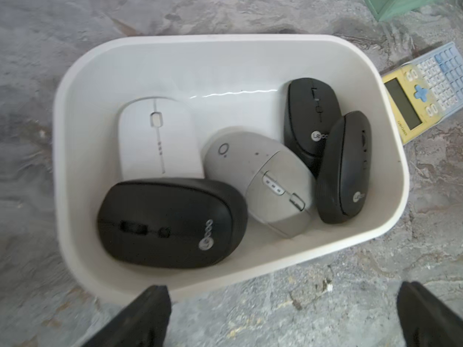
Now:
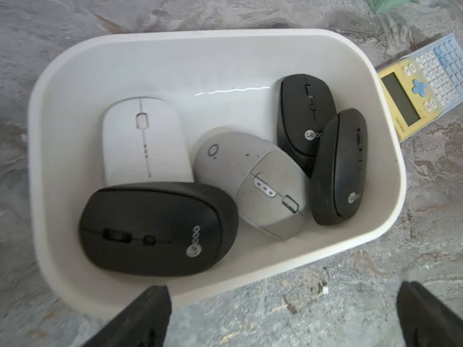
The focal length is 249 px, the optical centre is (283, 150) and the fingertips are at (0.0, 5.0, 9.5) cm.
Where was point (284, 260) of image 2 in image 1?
[289, 255]
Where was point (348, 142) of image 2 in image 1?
[354, 143]
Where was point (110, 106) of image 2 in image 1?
[126, 105]
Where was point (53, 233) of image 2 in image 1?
[75, 224]
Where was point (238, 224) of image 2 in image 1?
[247, 220]
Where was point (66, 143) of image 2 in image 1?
[85, 138]
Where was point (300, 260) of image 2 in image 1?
[305, 256]
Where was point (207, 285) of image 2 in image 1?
[217, 278]
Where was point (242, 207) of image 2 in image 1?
[251, 204]
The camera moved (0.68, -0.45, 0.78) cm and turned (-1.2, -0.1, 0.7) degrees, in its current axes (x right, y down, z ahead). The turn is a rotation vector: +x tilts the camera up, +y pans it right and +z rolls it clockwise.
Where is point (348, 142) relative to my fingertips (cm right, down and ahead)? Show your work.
Match in image 1: (354, 143)
Lens distortion: small
Without the rotation = (354, 143) rotated by (1.2, 0.1, -0.7) degrees = (354, 137)
Disparity in x = 354 - 348 = 6 px, too small to triangulate
Estimated depth ≈ 19.8 cm
Right of the camera = (x - centre x) × depth / focal length = (348 - 283) × 19.8 / 249 = 5.2 cm
Down from the camera = (y - centre y) × depth / focal length = (142 - 150) × 19.8 / 249 = -0.6 cm
Offset = (right, down, depth) - fingertips = (5.2, -0.6, 19.8) - (0.0, 5.0, 9.5) = (5.2, -5.6, 10.3) cm
Would closing now pinch that exact spot? no
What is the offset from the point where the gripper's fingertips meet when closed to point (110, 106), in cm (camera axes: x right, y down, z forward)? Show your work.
Match in image 1: (126, 105)
Lens distortion: small, but non-square pixels can throw off triangulation
Estimated depth ≈ 19.1 cm
Right of the camera ≈ -13.3 cm
Down from the camera ≈ -3.2 cm
Offset = (right, down, depth) - fingertips = (-13.3, -3.2, 19.1) - (0.0, 5.0, 9.5) = (-13.3, -8.2, 9.6) cm
Would closing now pinch that exact spot? no
